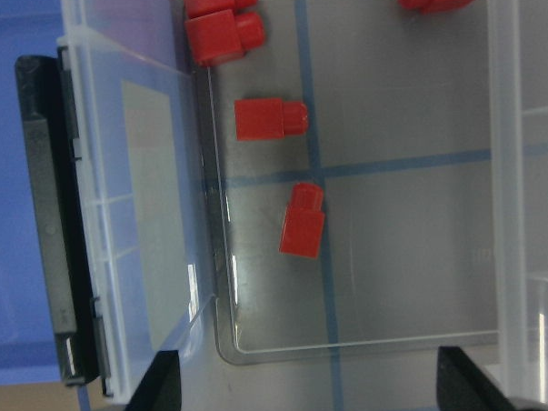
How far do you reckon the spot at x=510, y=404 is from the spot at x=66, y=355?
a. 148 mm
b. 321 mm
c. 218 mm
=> c
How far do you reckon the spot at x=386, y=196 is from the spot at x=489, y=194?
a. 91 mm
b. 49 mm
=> a
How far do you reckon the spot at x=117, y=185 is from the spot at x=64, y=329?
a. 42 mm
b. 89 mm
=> b
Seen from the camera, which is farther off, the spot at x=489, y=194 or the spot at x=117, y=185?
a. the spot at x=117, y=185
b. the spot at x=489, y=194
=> b
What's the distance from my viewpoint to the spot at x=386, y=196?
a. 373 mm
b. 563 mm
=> a
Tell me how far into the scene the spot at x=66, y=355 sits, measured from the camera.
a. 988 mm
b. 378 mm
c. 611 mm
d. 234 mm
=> d
